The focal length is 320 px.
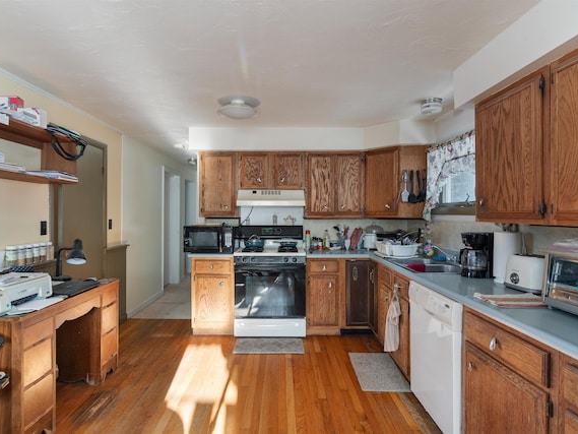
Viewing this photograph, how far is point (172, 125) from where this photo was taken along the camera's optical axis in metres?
3.62

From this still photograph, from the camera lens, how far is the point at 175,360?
2889mm

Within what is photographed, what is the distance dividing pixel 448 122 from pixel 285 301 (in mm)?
2455

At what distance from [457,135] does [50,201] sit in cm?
372

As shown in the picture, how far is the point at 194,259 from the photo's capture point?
136 inches

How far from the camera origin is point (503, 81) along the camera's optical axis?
184 cm

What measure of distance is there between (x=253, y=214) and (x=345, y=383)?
2.17 metres

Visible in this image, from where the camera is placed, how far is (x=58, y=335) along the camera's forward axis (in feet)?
7.84

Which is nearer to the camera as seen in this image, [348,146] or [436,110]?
[436,110]

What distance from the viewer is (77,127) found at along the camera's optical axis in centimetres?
306

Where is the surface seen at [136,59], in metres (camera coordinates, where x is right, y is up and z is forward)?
(-1.00, 1.03, 2.05)

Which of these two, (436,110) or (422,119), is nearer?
(436,110)

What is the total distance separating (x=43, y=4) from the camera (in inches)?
59.4

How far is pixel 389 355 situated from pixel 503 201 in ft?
5.94

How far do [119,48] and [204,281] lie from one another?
7.63 ft

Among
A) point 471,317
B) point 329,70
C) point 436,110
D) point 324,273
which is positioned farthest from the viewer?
point 324,273

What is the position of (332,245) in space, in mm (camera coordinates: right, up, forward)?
(535, -354, 3970)

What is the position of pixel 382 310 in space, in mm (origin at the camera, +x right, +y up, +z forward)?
(894, -900, 3099)

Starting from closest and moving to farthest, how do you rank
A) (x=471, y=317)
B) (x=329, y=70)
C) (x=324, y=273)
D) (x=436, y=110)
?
(x=471, y=317) → (x=329, y=70) → (x=436, y=110) → (x=324, y=273)

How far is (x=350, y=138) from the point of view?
3841mm

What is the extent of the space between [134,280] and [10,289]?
2677mm

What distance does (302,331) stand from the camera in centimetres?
342

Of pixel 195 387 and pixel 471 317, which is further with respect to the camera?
pixel 195 387
